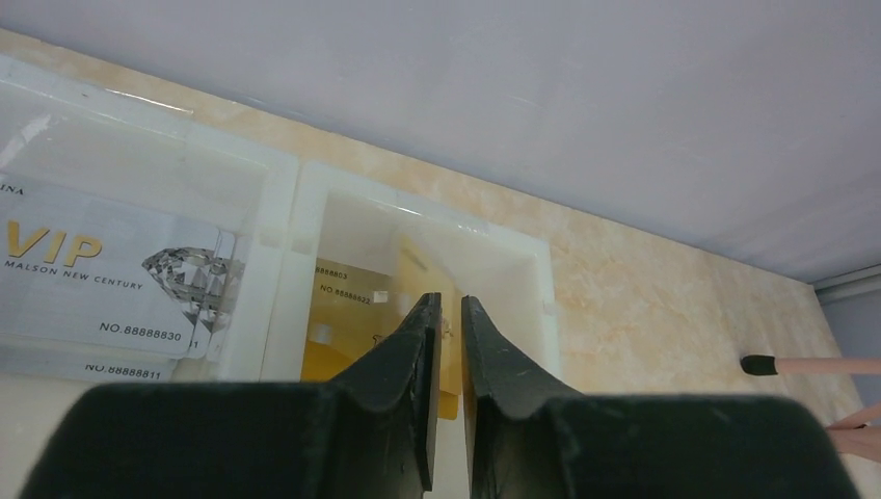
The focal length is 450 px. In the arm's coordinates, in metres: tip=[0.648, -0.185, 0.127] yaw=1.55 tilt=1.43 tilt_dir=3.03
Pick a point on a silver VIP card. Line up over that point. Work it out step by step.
Silver VIP card: at (117, 272)
Spot straight below the gripper: (342, 374)
Error right in the picture ≈ -0.099 m
Error up in the picture ≈ 0.014 m
Picture right, in the arm's axes = (cos(yaw), sin(yaw)) = (cos(1.55), sin(1.55)) = (0.021, 1.000)
Picture up, in the arm's axes = (-sin(yaw), cos(yaw)) = (-1.000, 0.021)
Move = error right × picture right + error up × picture up = -0.099 × (0.021, 1.000) + 0.014 × (-1.000, 0.021) = (-0.016, -0.099) m
Goal = tip + move = (0.648, -0.185) + (-0.016, -0.099) = (0.632, -0.284) m
Distance to move = √((-0.016)² + (-0.099)²) = 0.100 m
Lined up before moving (within 0.02 m)? 0.100 ≥ 0.02, so no
